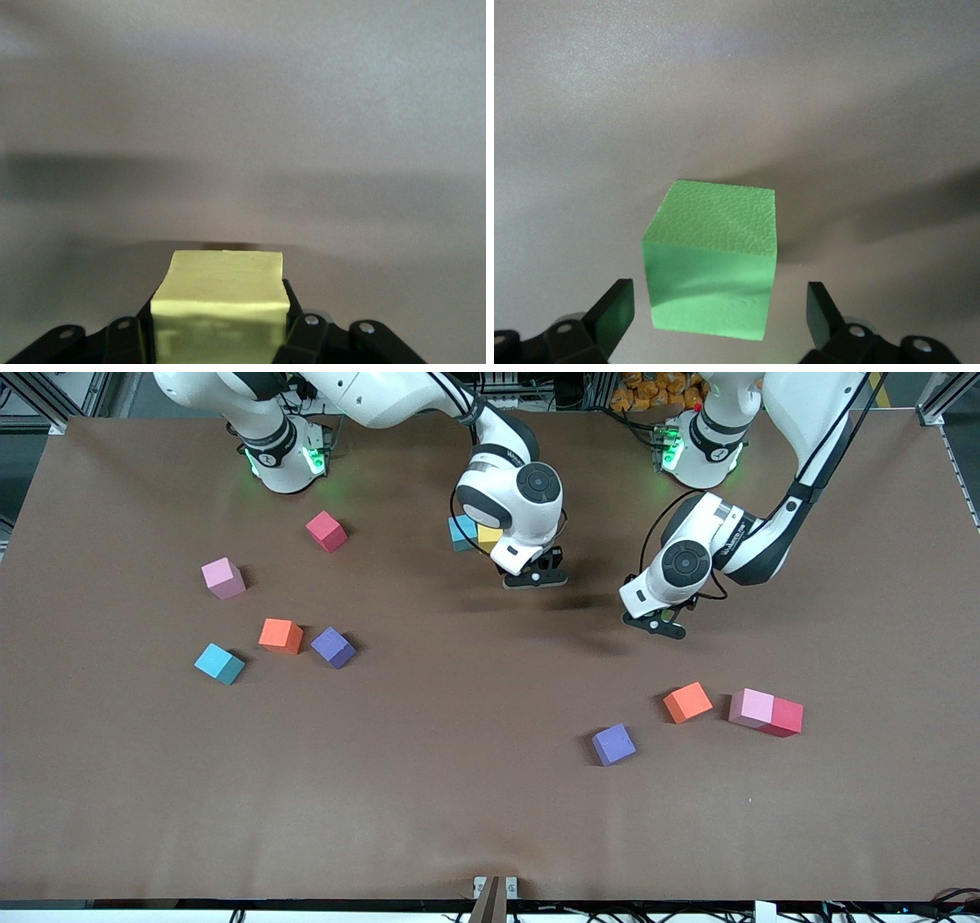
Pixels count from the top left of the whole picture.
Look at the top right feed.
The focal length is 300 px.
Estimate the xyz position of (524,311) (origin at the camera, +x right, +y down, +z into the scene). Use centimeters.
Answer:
(-18.6, 10.9, 25.2)

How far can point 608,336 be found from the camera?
0.401 feet

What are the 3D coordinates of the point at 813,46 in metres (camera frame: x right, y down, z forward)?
(0.036, -0.068, 0.142)

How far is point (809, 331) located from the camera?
0.24 meters

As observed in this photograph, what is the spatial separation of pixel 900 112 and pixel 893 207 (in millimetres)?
58

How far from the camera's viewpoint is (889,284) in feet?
0.68

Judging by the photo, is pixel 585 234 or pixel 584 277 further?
pixel 584 277

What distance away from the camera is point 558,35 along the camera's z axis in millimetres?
148

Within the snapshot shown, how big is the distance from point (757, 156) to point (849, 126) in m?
0.05

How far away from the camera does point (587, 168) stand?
0.18 m

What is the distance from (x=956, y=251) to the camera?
0.19 metres

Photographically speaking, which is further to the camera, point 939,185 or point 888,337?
point 888,337

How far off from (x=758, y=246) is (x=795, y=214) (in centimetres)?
5.8

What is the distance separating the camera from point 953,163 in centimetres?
16.3

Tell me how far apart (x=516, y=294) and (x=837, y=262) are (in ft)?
0.85

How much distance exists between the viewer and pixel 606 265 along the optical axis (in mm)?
220

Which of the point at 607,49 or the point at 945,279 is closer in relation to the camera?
the point at 607,49

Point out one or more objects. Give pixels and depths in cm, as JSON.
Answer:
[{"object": "green block", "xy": [710, 258], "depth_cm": 13.3}]
